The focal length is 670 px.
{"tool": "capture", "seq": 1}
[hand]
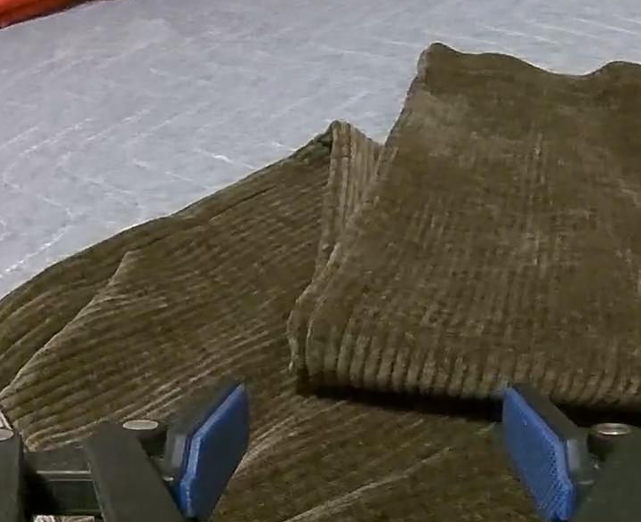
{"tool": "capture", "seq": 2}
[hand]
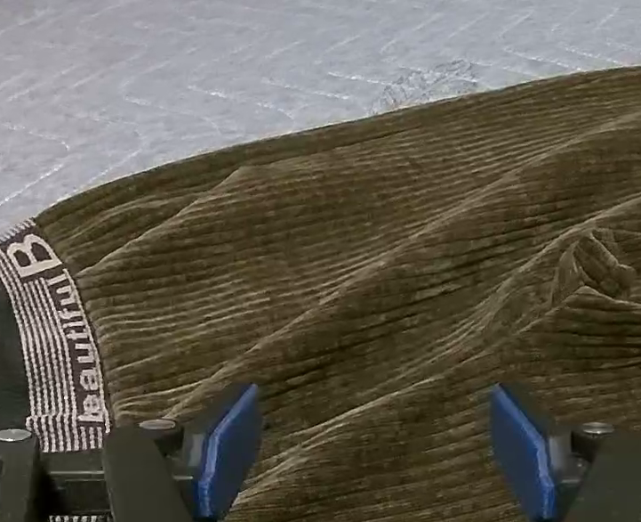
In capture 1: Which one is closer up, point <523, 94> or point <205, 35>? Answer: point <523, 94>
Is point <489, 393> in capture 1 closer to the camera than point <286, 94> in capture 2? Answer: yes
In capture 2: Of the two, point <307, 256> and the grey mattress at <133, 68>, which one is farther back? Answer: the grey mattress at <133, 68>
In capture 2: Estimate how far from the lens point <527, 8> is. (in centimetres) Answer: 59.1 cm
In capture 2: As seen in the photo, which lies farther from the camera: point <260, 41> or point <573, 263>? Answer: point <260, 41>
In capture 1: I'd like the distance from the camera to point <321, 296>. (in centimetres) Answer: 30.8 cm
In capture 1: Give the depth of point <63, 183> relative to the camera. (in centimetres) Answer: 46.8 cm
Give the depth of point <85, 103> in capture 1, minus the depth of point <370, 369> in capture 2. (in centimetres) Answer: 27.4 cm
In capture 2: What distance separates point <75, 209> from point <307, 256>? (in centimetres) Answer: 13.1 cm
